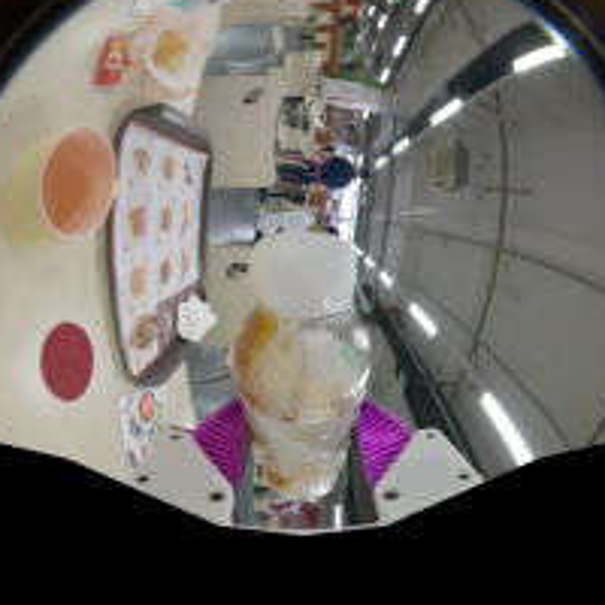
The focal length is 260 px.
| the small printed card @ (143, 412) observed depth | 0.36 meters |
| closer to viewer the spot at (527, 276) vs the spot at (149, 304) | The spot at (149, 304) |
| dist the spot at (149, 304) to the small printed card @ (143, 412) | 0.19 meters |
| the spot at (164, 331) range from camera | 0.42 meters |
| the spot at (216, 228) camera depth | 2.56 meters |
